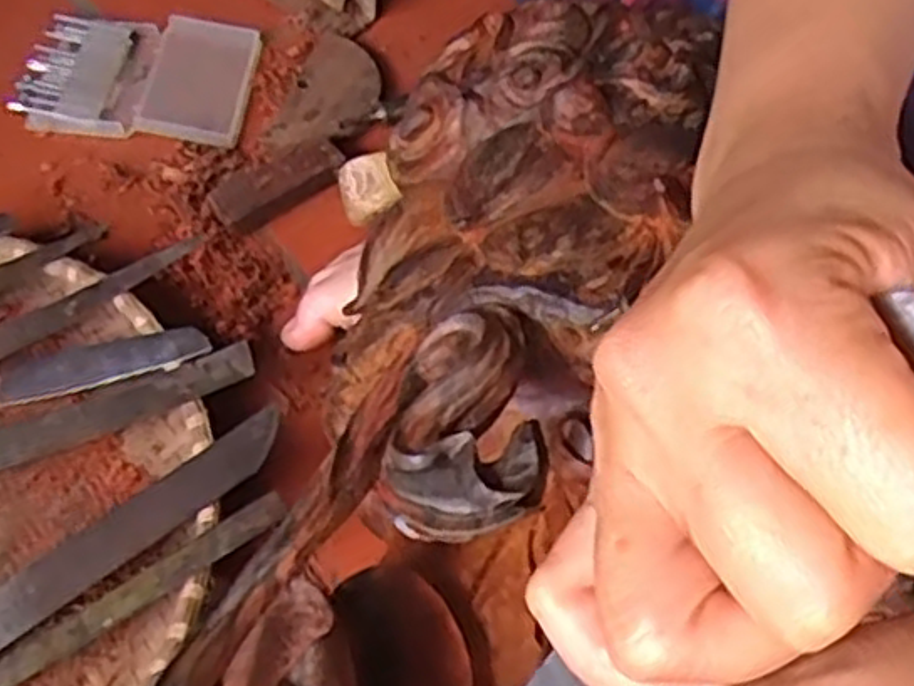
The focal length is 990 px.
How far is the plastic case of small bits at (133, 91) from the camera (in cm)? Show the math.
Opposite edges: (24, 64), (253, 84)
True span ≈ 14.6 cm
Span in the image = √((253 − 24)² + (84 − 64)²) = 230 px
Distance = focal length × true span / span in the image = 990 × 14.6 / 230 = 62.8 cm
